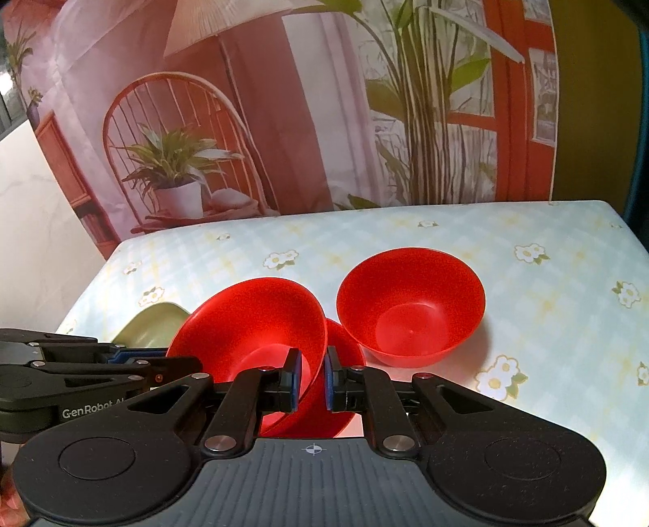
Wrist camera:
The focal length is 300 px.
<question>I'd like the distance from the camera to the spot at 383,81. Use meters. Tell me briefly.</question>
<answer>Relative to the camera, the spot at 383,81 sits at a depth of 0.355 meters.</answer>
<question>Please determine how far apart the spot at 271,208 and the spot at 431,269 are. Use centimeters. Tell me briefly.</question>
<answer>Measured in 3D, the distance from the spot at 271,208 to the spot at 431,269 is 39.7 centimeters.</answer>
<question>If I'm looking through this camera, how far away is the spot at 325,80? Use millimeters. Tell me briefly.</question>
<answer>The distance between the lens and the spot at 325,80 is 375 millimeters.</answer>
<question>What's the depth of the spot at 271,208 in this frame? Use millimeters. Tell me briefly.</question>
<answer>Measured from the camera, the spot at 271,208 is 583 millimeters away.</answer>
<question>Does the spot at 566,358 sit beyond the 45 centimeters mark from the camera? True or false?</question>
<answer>False.</answer>
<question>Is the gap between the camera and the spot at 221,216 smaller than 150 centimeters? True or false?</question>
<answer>True.</answer>
